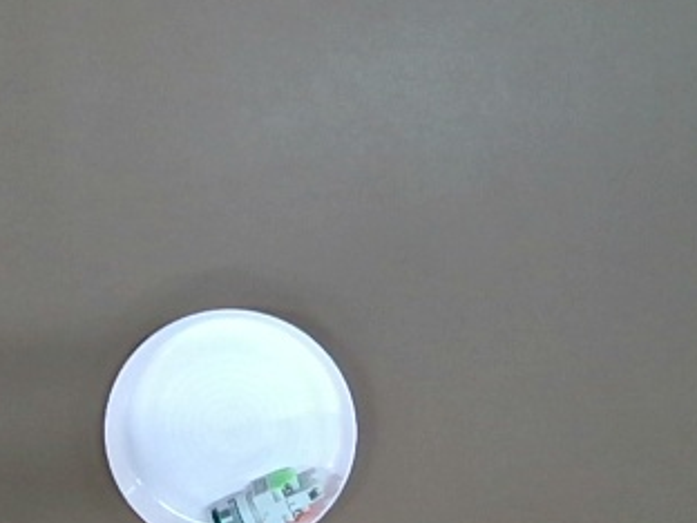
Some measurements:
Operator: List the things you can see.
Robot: A white plate, a small white and green object, a brownish-grey surface.
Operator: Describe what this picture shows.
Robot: A round white plate sits on a plain brownish-grey surface, with a small white and green object at the bottom edge of the view.
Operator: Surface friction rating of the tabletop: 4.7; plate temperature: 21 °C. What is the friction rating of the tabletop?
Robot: The tabletop's friction rating is 4.7.
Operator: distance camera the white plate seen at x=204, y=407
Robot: 0.628 m
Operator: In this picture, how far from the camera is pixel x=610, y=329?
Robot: 0.663 m
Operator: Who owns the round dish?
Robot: The photo can't show who owns it.
